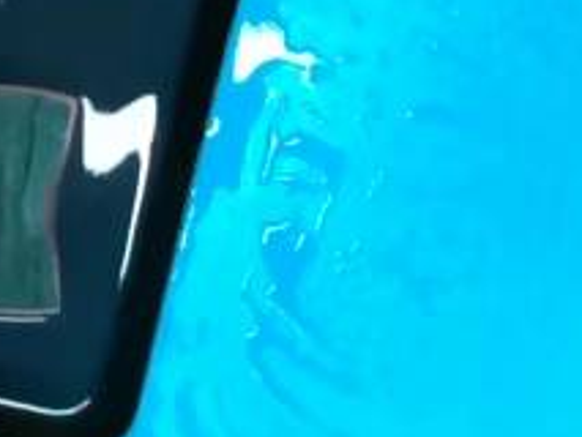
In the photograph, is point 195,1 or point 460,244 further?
point 460,244

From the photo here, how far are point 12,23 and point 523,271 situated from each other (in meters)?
0.273

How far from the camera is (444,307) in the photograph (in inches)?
17.60

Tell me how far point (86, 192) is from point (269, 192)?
0.085 m

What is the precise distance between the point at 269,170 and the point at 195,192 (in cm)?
3.6

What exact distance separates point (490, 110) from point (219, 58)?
0.471ft

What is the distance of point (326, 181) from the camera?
0.421 metres

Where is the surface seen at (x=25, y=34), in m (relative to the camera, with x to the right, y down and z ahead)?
(-0.112, -0.078, 0.363)

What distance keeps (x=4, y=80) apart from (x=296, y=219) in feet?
0.481

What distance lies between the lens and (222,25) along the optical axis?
38.7 cm

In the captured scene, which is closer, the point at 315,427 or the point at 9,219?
the point at 9,219

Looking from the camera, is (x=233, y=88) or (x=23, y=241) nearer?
(x=23, y=241)

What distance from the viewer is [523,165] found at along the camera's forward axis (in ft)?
1.510

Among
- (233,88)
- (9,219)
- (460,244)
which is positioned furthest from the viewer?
(460,244)

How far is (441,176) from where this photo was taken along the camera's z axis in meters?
0.443

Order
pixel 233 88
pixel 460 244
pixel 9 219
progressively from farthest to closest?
pixel 460 244 > pixel 233 88 > pixel 9 219

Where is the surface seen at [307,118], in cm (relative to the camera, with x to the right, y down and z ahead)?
(0.6, -4.6, 41.6)

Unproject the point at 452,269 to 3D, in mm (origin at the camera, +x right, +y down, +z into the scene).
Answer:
(75, 24, 448)

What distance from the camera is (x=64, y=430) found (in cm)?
37.5

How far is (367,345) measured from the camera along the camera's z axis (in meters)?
0.433

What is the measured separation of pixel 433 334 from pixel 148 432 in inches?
5.72

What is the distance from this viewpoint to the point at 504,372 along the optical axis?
1.515 feet

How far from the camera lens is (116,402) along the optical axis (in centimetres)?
37.6
